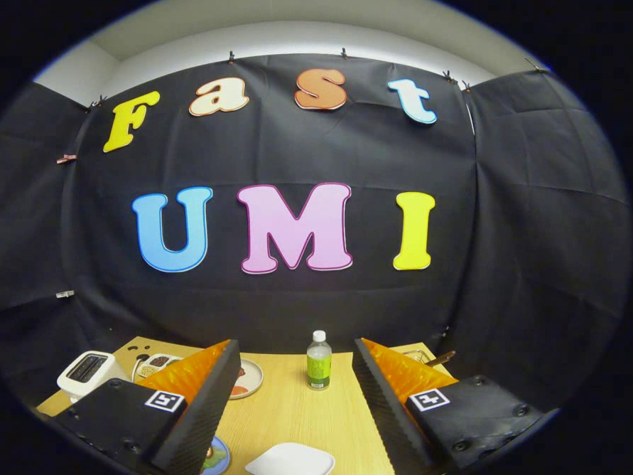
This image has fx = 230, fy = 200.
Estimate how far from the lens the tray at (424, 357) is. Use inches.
It's roughly 24 in from the lens.
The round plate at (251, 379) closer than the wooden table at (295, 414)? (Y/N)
N
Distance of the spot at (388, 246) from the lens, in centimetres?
Roughly 78 cm from the viewpoint.
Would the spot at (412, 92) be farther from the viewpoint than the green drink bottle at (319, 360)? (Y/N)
Y
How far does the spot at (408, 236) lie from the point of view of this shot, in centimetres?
That's 79 cm.
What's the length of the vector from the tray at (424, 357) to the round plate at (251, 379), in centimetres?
Roughly 55 cm.
